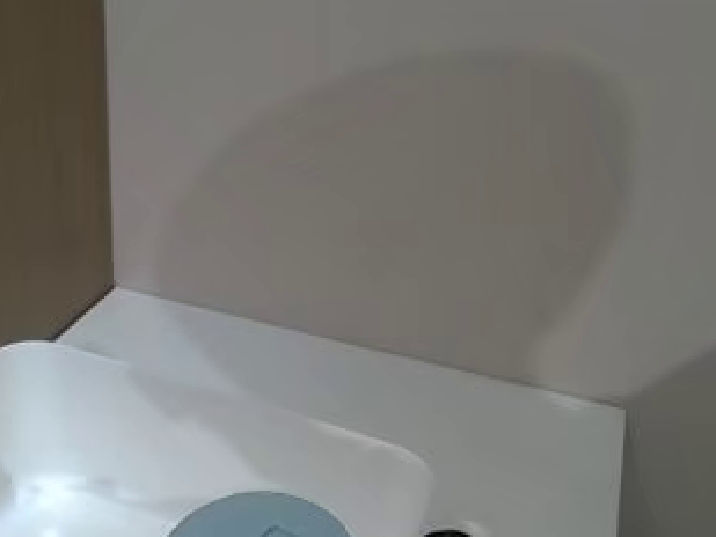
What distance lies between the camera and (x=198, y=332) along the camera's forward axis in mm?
849

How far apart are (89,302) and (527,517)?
1.482 ft

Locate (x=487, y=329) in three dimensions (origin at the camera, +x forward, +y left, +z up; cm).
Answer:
(80.3, -11.1, -5.4)

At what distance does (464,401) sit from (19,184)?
411mm

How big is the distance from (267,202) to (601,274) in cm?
28.8

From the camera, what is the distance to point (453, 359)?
82.7 cm

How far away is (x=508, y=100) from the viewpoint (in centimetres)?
71.4

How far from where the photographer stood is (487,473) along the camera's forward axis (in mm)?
711

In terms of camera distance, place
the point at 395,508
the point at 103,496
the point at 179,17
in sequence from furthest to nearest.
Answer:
the point at 179,17
the point at 103,496
the point at 395,508

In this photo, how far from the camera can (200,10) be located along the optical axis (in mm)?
753

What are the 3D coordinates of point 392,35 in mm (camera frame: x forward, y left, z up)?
(719, -25, 178)

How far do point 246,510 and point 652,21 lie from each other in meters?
0.550

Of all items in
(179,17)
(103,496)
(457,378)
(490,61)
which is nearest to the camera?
(103,496)

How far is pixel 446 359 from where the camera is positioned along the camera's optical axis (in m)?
0.830

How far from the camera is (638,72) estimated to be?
2.232ft

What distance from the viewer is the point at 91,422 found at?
619 millimetres

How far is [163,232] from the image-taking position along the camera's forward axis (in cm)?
85.7

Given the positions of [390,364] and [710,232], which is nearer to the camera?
[710,232]

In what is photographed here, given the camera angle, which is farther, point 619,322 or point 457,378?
point 457,378

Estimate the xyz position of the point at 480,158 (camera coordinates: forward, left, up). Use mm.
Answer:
(740, -95, 86)

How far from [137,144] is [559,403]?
17.28 inches

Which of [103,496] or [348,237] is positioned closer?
[103,496]
